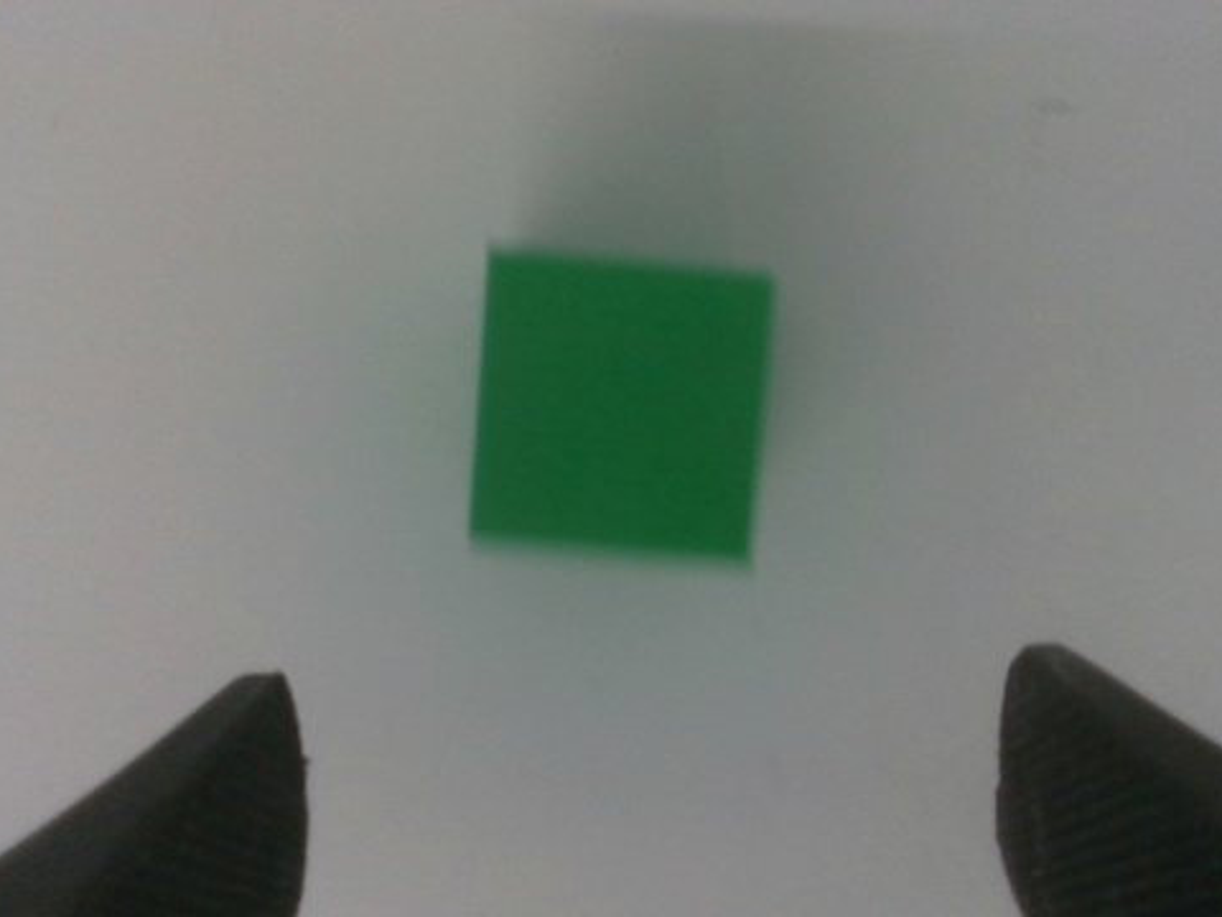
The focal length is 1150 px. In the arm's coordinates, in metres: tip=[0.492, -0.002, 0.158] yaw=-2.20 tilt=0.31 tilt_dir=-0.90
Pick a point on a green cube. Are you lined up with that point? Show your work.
Green cube: pixel (625, 406)
Going straight down, the gripper lands at: (594, 559)
Offset right in the image ≈ 0.003 m
Offset up in the image ≈ 0.035 m
Image right, in the arm's axes = (cos(yaw), sin(yaw)) = (cos(-2.20), sin(-2.20)) = (-0.589, -0.808)
Image up, in the arm's axes = (-sin(yaw), cos(yaw)) = (0.808, -0.589)
Move = offset right × image right + offset up × image up = 0.003 × (-0.589, -0.808) + 0.035 × (0.808, -0.589) = (0.027, -0.023) m
Goal = tip + move = (0.492, -0.002) + (0.027, -0.023) = (0.519, -0.025) m
Length of the move = √(0.027² + (-0.023)²) = 0.035 m
Lined up (within 0.02 m)? 0.035 ≥ 0.02, so no
